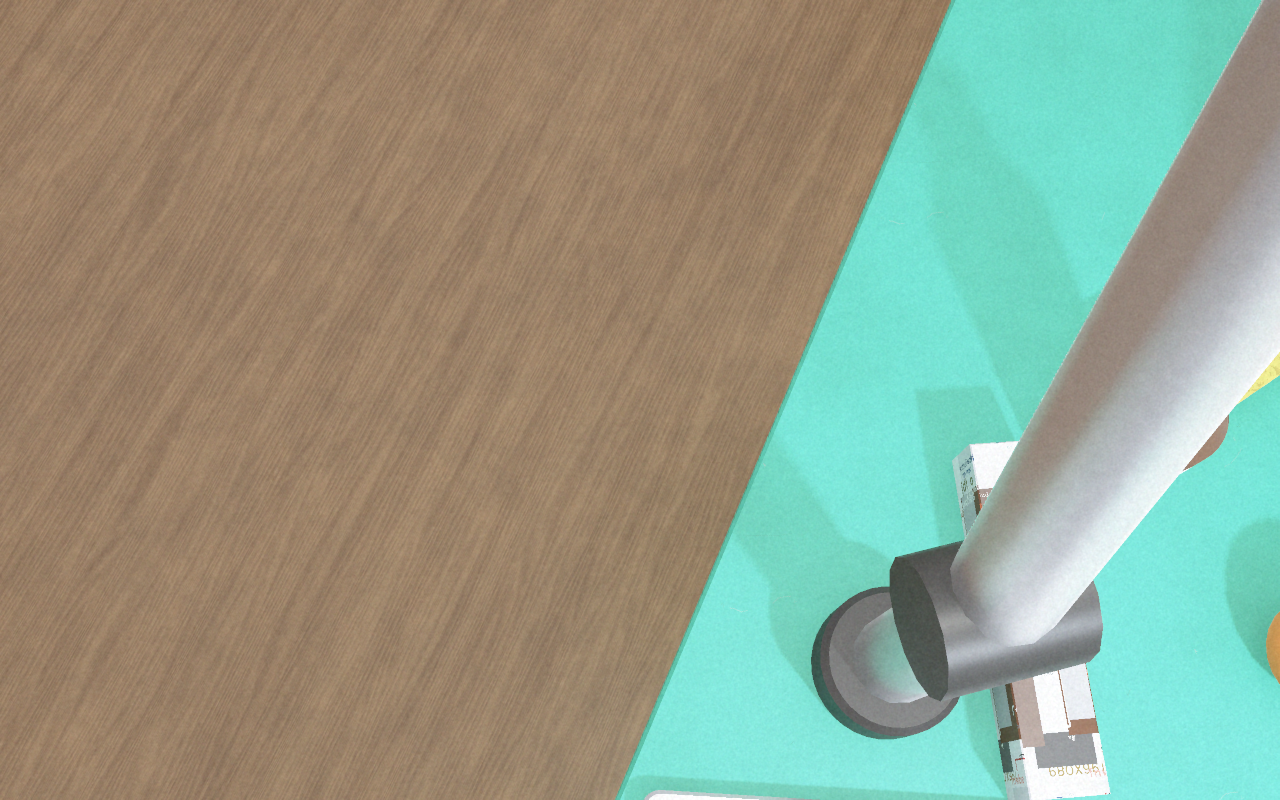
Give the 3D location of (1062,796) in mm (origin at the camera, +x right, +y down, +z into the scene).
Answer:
(220, 207, 678)

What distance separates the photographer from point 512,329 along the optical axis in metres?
1.697

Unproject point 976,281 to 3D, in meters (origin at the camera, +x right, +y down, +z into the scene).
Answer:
(0.210, -0.074, 0.809)

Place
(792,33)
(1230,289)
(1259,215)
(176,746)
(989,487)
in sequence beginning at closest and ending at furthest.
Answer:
(1259,215) < (1230,289) < (989,487) < (176,746) < (792,33)

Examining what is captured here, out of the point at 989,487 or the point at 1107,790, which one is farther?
the point at 989,487

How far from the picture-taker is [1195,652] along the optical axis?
74.3 cm

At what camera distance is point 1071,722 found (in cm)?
69.0

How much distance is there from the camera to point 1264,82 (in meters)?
0.264

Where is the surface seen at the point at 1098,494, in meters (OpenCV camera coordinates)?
(0.140, 0.029, 0.397)

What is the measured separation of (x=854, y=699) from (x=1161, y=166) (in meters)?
0.413

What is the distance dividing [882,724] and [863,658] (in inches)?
1.65

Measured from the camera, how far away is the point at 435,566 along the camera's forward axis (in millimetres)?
1593

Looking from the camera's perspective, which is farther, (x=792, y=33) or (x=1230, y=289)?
(x=792, y=33)

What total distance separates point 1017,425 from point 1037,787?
21.4cm

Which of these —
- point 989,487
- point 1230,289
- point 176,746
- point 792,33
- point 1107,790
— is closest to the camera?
point 1230,289

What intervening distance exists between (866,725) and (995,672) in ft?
0.599

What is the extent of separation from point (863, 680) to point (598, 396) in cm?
101.6

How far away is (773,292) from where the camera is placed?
5.695 ft

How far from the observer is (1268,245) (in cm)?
28.8

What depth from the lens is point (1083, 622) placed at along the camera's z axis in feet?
1.694

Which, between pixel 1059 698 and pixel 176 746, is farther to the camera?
pixel 176 746

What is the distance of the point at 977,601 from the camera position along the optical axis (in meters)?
0.495

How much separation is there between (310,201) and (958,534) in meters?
1.213
